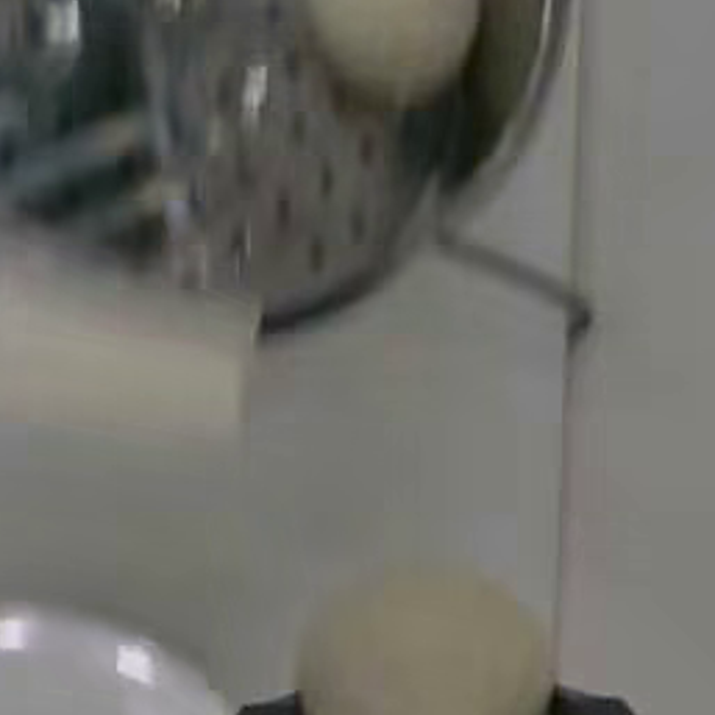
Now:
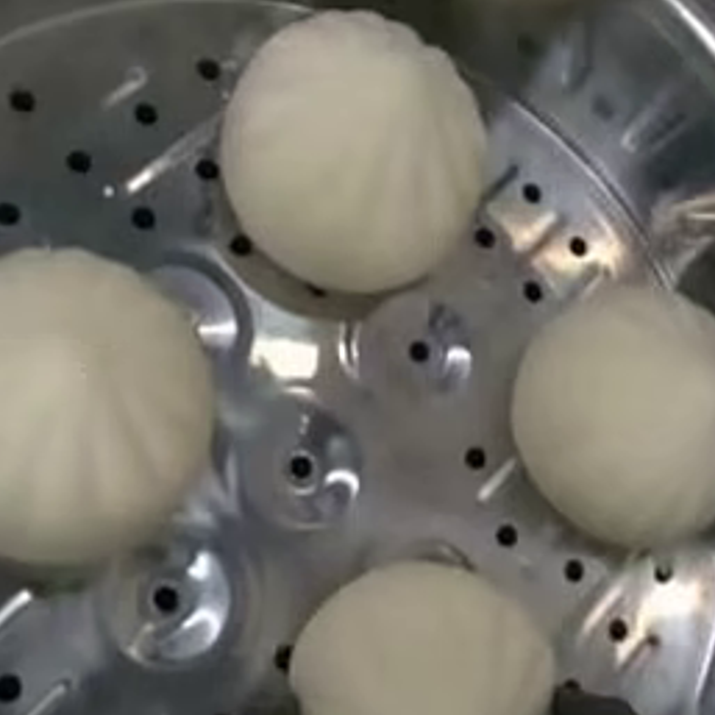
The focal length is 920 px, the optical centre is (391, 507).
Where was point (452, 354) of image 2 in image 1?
out of view
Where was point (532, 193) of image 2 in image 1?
out of view
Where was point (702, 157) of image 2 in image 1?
out of view
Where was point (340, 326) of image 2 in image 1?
out of view
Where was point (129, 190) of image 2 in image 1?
out of view
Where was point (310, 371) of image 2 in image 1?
out of view
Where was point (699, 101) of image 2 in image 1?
out of view
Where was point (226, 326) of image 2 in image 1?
out of view
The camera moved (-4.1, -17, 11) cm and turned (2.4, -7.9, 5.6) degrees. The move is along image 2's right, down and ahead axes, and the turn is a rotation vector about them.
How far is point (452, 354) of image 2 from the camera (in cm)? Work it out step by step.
Match in image 1: out of view, so can't triangulate
Depth by eye ≈ 27.5 cm
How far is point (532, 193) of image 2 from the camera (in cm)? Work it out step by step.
Match in image 1: out of view, so can't triangulate
Depth by eye ≈ 29.1 cm
